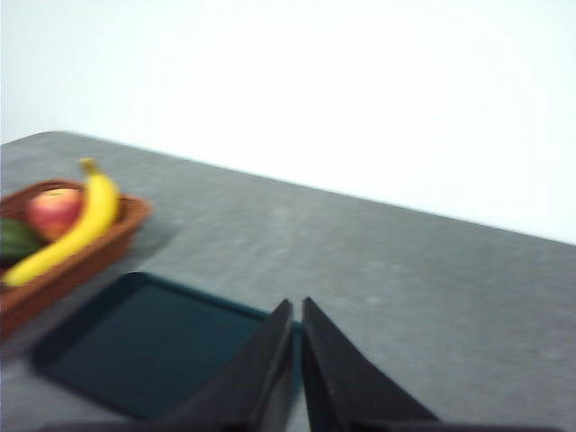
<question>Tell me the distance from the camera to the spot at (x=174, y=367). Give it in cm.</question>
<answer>40.6 centimeters</answer>
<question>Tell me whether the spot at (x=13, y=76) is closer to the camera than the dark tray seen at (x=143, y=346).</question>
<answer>no</answer>
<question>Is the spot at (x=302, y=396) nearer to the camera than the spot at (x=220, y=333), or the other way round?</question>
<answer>the spot at (x=302, y=396)</answer>
